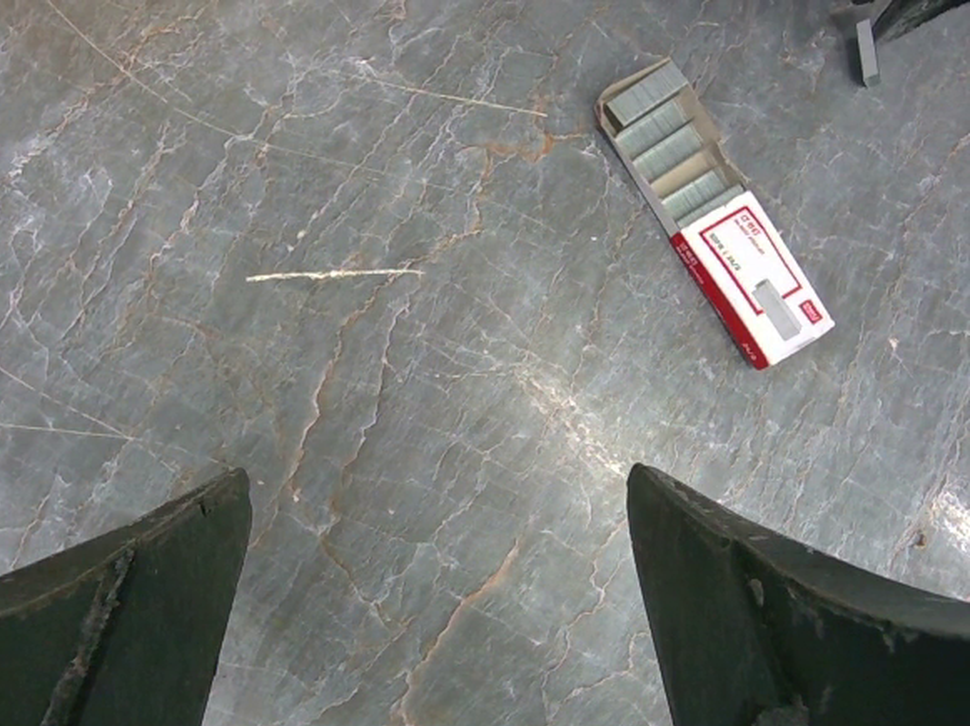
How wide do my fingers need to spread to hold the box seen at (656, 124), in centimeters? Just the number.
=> 4.1
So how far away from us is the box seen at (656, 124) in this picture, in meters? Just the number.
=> 0.288
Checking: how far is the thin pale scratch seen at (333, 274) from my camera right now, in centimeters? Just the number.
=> 26.2
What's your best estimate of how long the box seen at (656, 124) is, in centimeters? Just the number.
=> 13.6
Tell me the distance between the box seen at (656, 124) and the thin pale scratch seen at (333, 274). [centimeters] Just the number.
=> 15.8
